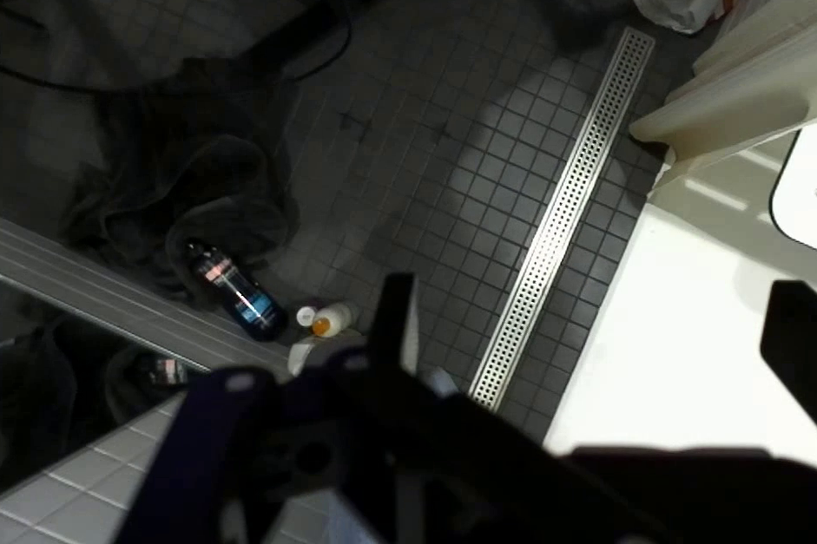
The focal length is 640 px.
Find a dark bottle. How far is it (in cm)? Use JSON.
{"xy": [253, 308], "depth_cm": 131.5}
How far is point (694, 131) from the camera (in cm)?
116.9
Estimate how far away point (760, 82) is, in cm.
85.5
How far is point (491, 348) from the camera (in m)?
1.408
